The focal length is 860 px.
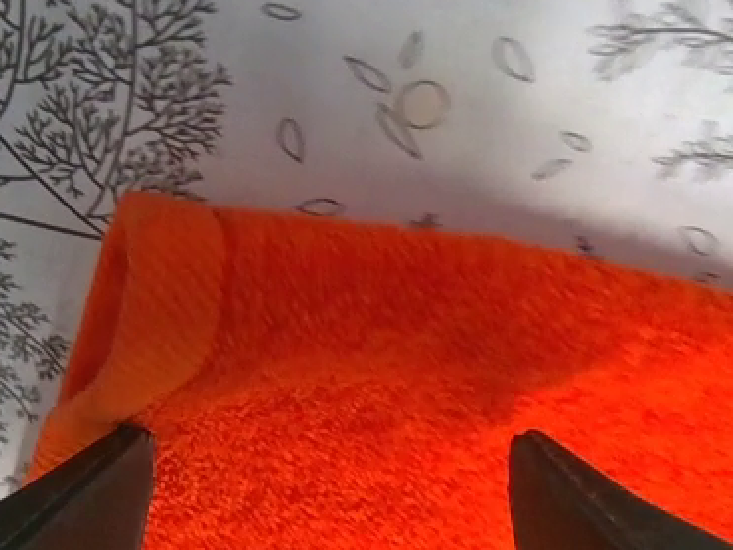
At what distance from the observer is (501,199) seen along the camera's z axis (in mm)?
138

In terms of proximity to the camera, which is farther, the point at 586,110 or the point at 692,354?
the point at 692,354

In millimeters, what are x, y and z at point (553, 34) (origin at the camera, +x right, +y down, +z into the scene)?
(26, -33, 123)

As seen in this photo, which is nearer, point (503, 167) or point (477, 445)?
point (503, 167)

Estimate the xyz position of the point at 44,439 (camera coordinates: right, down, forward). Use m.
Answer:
(-0.054, 0.028, 0.140)

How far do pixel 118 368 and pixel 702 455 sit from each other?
0.399ft

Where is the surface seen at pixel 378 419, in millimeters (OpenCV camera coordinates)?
(2, 26, 153)

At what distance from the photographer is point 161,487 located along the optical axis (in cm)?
15.2

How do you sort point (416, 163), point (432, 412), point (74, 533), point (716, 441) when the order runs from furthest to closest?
point (716, 441)
point (432, 412)
point (416, 163)
point (74, 533)

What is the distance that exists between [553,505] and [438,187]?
0.051m

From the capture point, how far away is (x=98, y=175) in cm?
12.1

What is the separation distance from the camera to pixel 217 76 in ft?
0.382

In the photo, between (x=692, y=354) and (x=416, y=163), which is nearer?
(x=416, y=163)

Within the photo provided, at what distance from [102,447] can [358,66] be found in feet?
0.225

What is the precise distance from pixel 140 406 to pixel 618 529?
7.6 centimetres

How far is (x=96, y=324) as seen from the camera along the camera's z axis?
129mm

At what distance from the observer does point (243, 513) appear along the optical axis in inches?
6.32

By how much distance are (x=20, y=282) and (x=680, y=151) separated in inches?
4.15

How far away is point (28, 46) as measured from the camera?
109mm

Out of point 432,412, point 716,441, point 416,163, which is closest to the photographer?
point 416,163

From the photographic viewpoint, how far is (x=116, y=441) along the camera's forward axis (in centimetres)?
13.1

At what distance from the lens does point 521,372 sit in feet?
0.495

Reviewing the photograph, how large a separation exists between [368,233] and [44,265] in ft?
0.161
